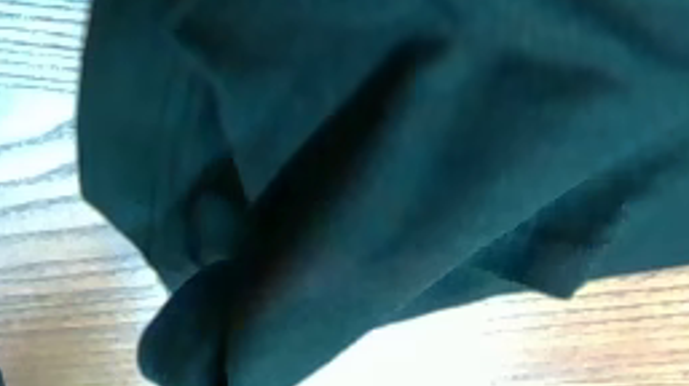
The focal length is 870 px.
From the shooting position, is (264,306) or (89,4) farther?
(264,306)

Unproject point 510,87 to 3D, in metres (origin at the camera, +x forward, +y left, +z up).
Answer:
(0.227, -0.044, 0.028)

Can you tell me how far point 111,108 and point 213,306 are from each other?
0.216 feet

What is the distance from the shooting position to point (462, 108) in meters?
0.229

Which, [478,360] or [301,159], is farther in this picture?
[478,360]

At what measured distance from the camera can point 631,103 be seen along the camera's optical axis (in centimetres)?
23.5

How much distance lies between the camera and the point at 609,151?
244 mm

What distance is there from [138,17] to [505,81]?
94 mm

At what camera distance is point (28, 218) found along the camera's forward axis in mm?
245

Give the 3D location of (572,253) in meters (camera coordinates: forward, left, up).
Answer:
(0.276, -0.073, -0.019)

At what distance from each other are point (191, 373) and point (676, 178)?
0.155m

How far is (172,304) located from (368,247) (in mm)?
60

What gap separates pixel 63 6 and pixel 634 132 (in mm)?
154

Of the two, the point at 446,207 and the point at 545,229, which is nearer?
the point at 446,207

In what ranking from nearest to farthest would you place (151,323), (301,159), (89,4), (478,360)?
(89,4), (301,159), (151,323), (478,360)

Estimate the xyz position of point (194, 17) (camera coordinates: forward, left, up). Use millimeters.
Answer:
(206, 35, 42)

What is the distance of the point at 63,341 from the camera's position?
28.0cm

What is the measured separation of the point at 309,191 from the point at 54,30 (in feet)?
0.249

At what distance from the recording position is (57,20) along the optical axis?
20.5 cm

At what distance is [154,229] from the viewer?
24.8 cm

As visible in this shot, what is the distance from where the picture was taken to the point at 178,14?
0.205m

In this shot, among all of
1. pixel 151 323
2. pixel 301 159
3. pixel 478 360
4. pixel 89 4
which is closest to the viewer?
pixel 89 4

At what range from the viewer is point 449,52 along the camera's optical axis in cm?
22.0
